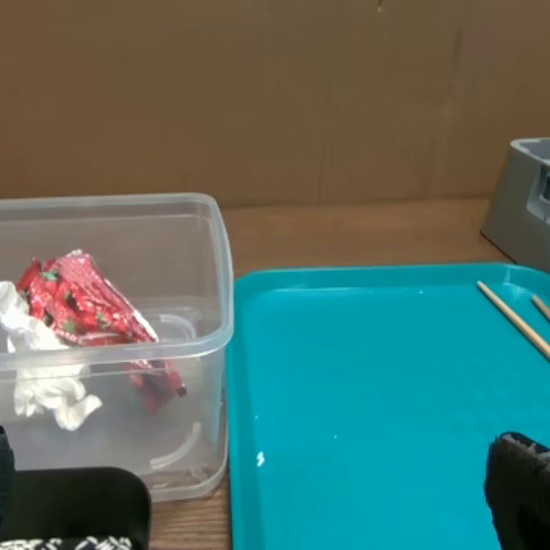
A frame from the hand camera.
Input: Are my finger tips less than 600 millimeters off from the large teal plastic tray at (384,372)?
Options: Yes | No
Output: Yes
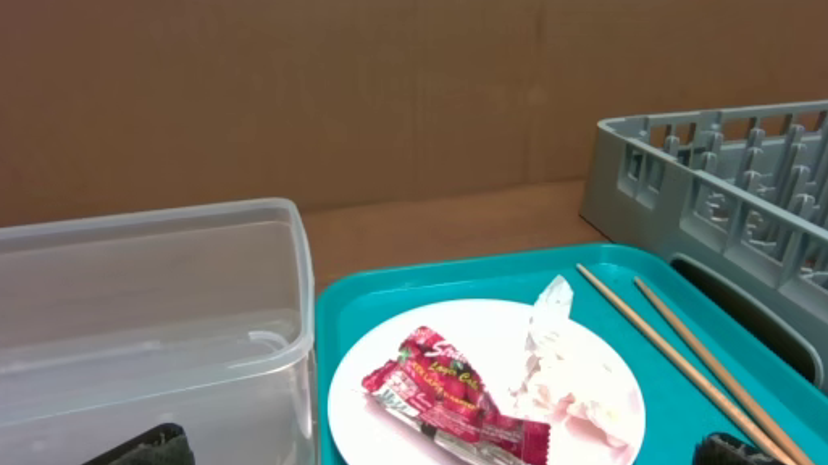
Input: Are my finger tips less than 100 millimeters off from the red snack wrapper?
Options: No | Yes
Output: No
